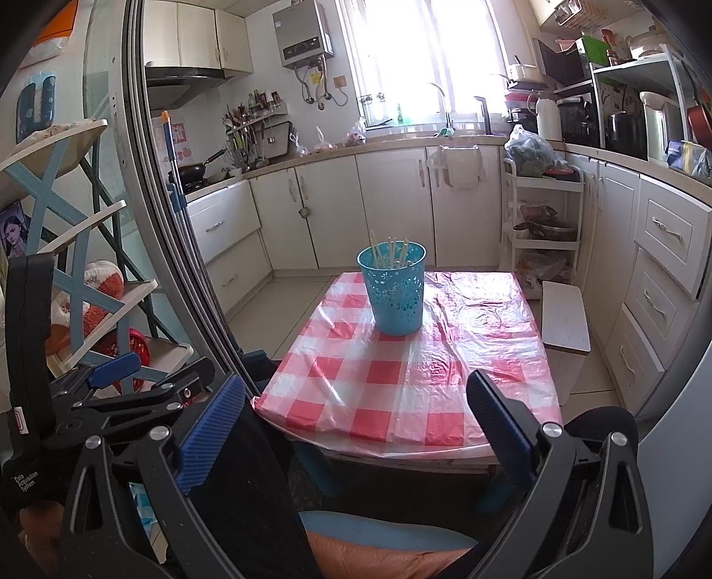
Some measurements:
Comparing how far point (463, 89) and point (332, 401) are from the camera, the nearer is point (332, 401).
For point (564, 277) versus point (345, 103), closer to the camera is point (564, 277).
Between point (214, 358) and point (446, 456), the more distant from the lens is point (214, 358).
